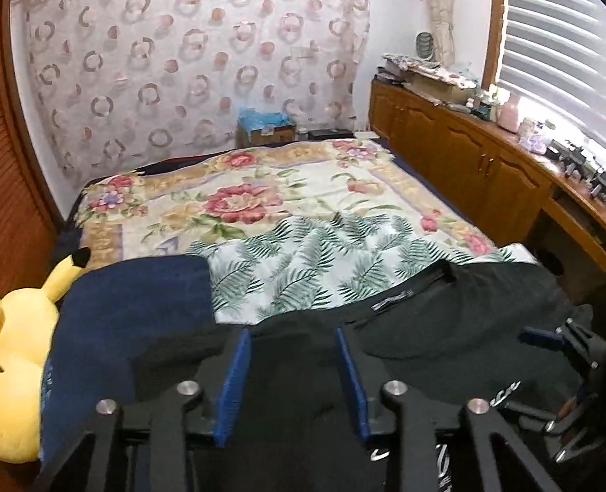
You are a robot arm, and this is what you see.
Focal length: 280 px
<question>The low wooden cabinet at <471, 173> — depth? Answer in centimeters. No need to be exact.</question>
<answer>132 centimeters</answer>
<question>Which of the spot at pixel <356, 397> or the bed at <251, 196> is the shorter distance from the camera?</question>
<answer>the spot at pixel <356, 397></answer>
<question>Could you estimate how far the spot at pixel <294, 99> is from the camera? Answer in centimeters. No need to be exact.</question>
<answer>174 centimeters</answer>
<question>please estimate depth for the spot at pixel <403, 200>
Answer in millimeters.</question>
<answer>989 millimeters</answer>
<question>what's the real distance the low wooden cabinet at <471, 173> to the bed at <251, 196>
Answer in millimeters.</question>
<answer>1183 millimeters</answer>
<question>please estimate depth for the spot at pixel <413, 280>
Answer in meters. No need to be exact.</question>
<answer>0.34 meters</answer>
